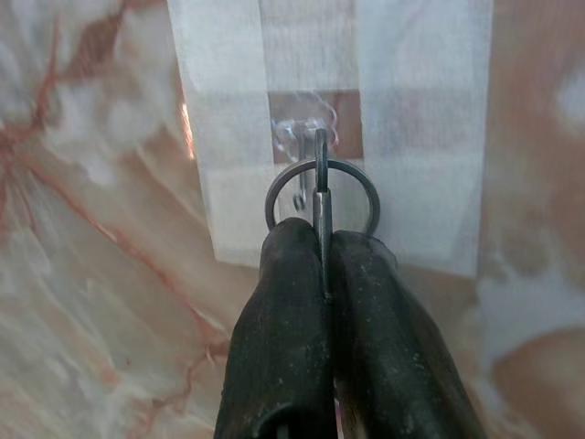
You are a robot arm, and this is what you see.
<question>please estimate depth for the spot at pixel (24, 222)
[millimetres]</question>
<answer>The camera is 215 millimetres from the spot at pixel (24, 222).</answer>
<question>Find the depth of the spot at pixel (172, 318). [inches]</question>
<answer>The depth is 7.8 inches.</answer>
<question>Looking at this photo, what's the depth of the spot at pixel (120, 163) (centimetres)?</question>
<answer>Close to 16.4 centimetres.</answer>
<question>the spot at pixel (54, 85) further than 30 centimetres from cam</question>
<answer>No</answer>
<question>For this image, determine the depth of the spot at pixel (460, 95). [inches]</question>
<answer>Maybe 4.0 inches.</answer>
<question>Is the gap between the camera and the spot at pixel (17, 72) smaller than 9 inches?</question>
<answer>Yes</answer>
